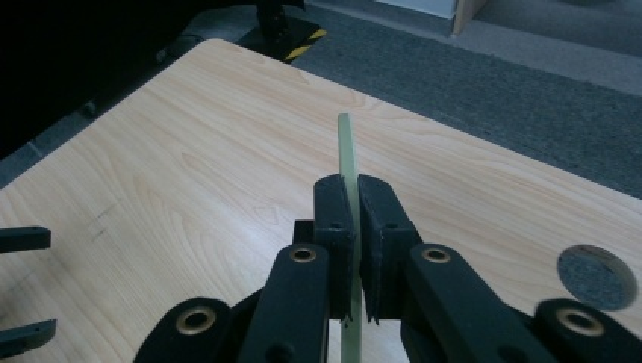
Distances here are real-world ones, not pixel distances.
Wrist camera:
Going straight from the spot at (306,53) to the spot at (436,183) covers 131.6 cm.
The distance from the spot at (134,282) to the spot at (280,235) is 14.0 cm.
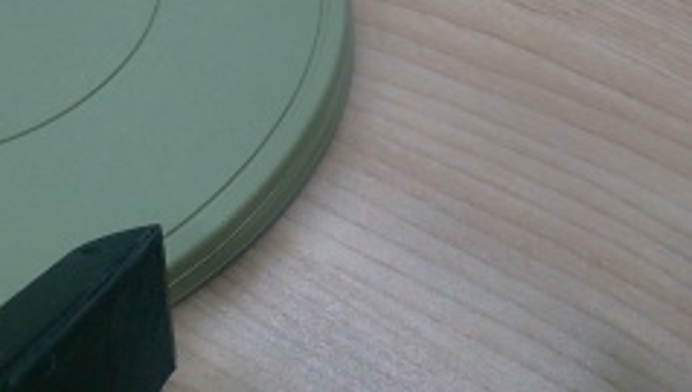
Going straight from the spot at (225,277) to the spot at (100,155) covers 3.3 cm.
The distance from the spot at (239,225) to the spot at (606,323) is 7.3 cm.
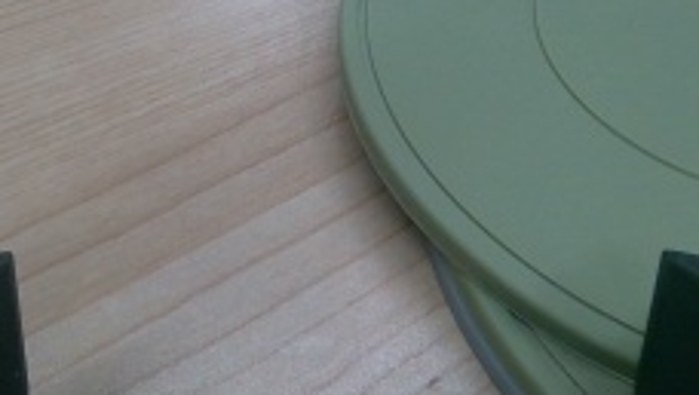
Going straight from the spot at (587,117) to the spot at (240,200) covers 6.5 cm.
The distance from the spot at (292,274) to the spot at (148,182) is 3.6 cm.
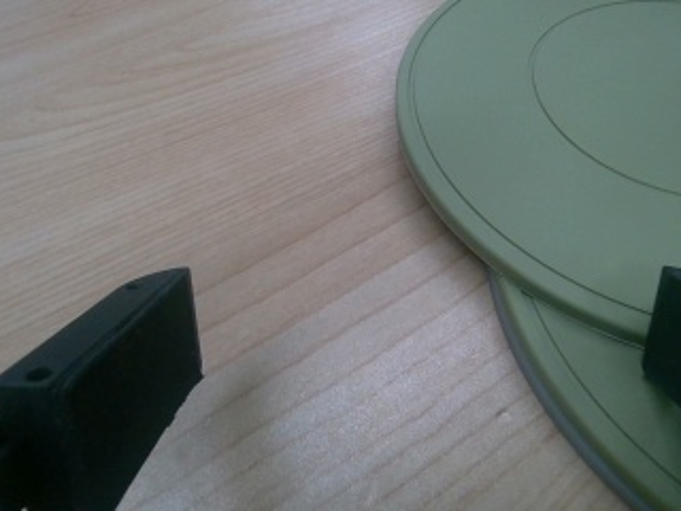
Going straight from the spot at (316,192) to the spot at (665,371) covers 9.8 cm.
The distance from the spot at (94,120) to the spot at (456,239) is 13.0 cm.
